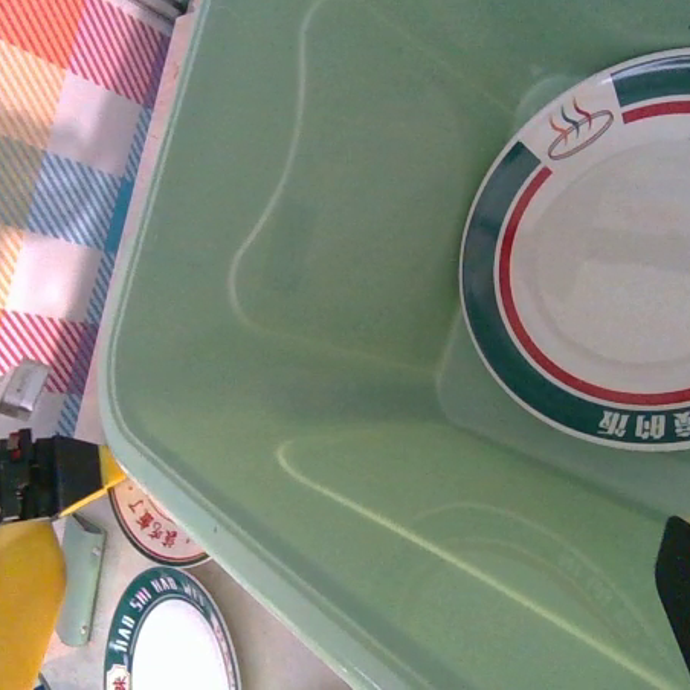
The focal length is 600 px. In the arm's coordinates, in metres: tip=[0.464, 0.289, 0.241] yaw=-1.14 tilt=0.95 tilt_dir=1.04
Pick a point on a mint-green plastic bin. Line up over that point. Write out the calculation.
Mint-green plastic bin: pixel (330, 263)
Going straight down, the gripper lands at: (673, 511)
Offset right in the picture ≈ -0.110 m
Offset up in the picture ≈ 0.111 m
Picture right, in the arm's axes = (cos(yaw), sin(yaw)) = (cos(-1.14), sin(-1.14)) = (0.418, -0.909)
Picture up, in the arm's axes = (-sin(yaw), cos(yaw)) = (0.909, 0.418)
Move = offset right × picture right + offset up × picture up = -0.110 × (0.418, -0.909) + 0.111 × (0.909, 0.418) = (0.055, 0.146) m
Target = tip + move = (0.464, 0.289) + (0.055, 0.146) = (0.519, 0.435) m
Length of the move = √(0.055² + 0.146²) = 0.156 m
Already lined up (within 0.02 m)? 0.156 ≥ 0.02, so no
